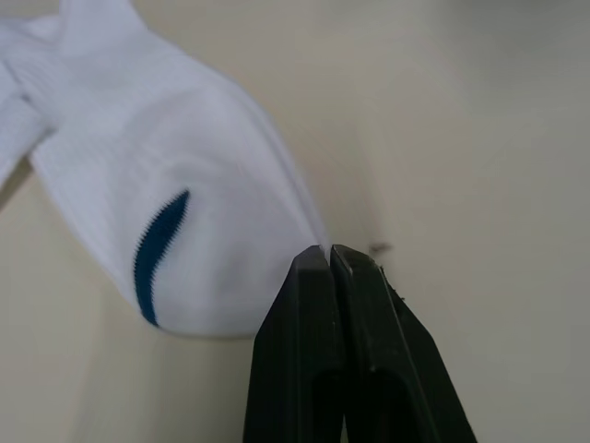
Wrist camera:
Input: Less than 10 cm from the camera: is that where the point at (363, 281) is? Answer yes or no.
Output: yes
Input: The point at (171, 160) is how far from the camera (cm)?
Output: Close to 12.4 cm.
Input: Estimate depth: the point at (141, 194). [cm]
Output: Its depth is about 12.2 cm.
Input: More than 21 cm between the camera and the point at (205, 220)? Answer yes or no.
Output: no
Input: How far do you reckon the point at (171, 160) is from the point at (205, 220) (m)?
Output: I'd say 0.028 m.
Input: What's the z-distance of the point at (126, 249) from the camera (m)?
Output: It's 0.116 m away.
